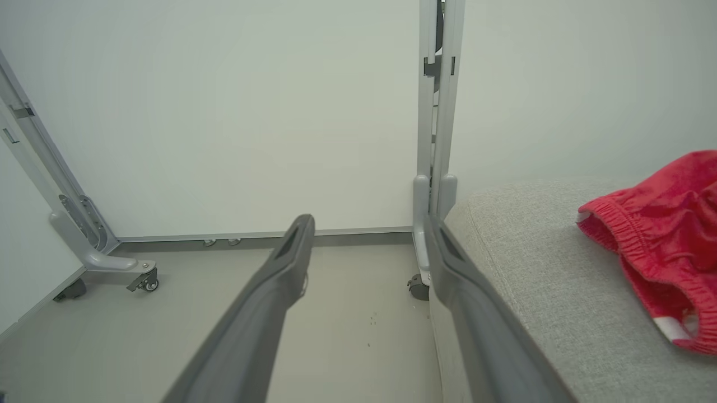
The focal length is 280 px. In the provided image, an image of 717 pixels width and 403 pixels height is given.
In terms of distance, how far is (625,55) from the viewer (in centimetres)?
52.9

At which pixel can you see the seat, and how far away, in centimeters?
(532, 268), 26.6 centimeters

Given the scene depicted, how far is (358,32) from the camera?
54.4 centimetres

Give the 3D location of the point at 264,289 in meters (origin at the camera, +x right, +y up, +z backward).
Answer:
(-0.026, -0.024, -0.076)

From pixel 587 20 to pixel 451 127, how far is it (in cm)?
31.6

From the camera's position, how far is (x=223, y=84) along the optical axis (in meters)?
0.607

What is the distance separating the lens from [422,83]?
1.927ft

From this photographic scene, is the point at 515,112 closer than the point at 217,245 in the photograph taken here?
Yes

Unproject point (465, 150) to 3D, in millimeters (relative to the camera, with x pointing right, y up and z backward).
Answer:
(259, 120, -653)

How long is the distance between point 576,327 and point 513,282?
0.064 metres

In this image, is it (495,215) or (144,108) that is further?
(144,108)

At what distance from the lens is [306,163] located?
0.696m

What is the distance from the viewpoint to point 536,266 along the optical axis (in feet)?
0.872

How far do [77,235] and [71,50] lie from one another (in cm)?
46.3

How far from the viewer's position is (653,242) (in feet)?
0.657

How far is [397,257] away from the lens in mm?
780

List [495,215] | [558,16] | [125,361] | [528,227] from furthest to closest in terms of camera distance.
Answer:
[125,361] → [558,16] → [495,215] → [528,227]

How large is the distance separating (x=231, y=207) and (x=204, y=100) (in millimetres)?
291
